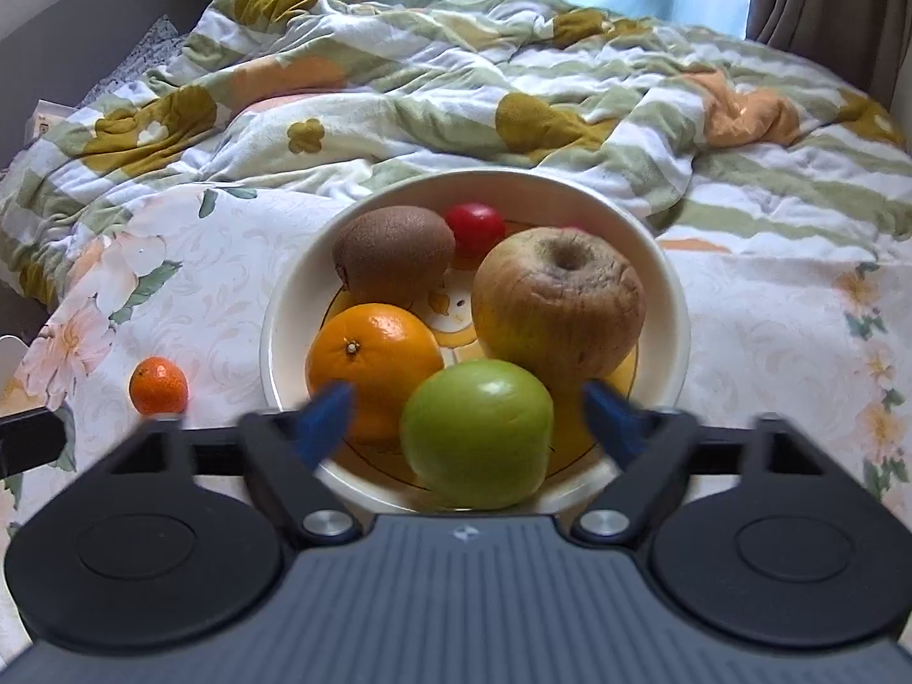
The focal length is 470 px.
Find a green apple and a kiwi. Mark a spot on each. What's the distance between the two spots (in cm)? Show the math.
Green apple: pixel (478, 433), depth: about 14.3 cm
Kiwi: pixel (395, 253), depth: about 22.8 cm
Difference in the image plane: about 7.1 cm
Depth difference = 22.8 - 14.3 = 8.5 cm
Total distance = sqrt(difference in the image plane^2 + depth difference^2) = sqrt(7.1^2 + 8.5^2) = 11.1 cm
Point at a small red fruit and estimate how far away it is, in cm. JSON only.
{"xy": [475, 228], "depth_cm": 25.1}
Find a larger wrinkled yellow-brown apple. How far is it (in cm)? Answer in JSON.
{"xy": [562, 304], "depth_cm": 16.5}
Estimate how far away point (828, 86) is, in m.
0.71
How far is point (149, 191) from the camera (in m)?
0.71
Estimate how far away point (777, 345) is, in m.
0.21
